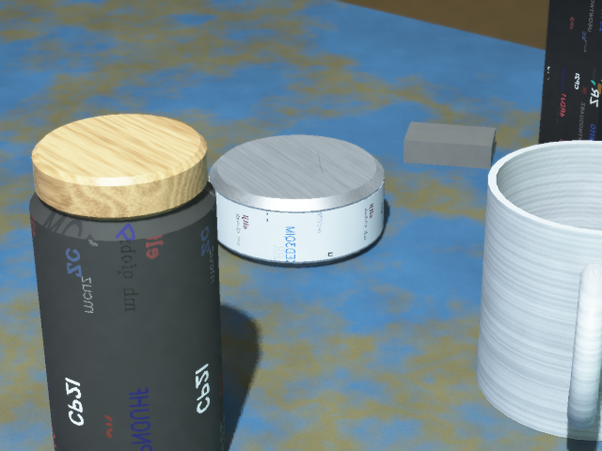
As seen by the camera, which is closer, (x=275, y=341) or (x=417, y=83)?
(x=275, y=341)

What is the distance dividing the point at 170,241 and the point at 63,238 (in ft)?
0.112

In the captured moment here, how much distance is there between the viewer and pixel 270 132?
31.22 inches

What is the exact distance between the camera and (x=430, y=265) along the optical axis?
646 mm

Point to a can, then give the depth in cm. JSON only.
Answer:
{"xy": [298, 200], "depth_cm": 62.9}

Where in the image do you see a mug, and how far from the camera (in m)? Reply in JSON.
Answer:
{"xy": [544, 289], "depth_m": 0.499}

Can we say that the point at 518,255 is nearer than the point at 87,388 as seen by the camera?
No

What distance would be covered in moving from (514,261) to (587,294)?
0.142 feet

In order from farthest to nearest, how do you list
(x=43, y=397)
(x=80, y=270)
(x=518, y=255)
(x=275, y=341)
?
(x=275, y=341)
(x=43, y=397)
(x=518, y=255)
(x=80, y=270)

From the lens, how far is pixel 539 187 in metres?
0.558

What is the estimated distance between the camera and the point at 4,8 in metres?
1.006

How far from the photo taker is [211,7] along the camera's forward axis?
1007mm

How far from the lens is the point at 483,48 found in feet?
3.024

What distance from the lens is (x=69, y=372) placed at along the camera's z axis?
1.526 feet

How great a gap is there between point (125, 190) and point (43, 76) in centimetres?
46.7

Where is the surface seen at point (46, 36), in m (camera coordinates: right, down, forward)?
(-0.176, -0.131, 0.950)

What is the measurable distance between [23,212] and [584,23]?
296 mm

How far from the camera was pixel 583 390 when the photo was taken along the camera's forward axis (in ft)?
1.534

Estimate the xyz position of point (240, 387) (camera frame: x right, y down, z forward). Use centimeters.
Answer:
(-2.4, 6.5, 55.3)
